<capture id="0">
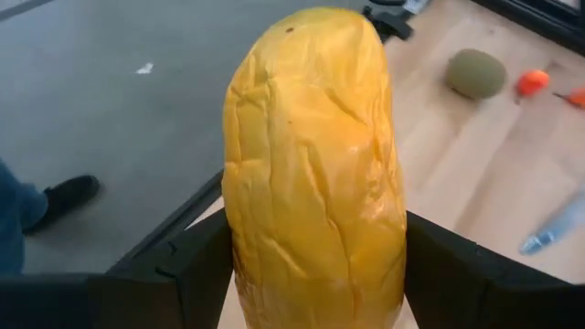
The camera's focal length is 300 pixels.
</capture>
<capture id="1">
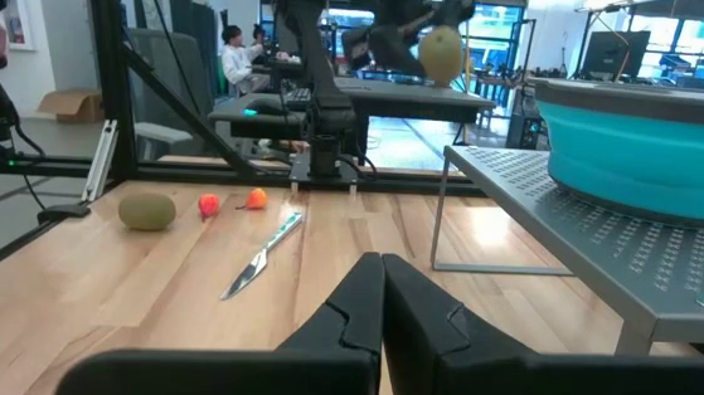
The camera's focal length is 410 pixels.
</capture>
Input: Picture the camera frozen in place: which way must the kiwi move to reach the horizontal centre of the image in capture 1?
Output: right
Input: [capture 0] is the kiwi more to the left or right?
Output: right
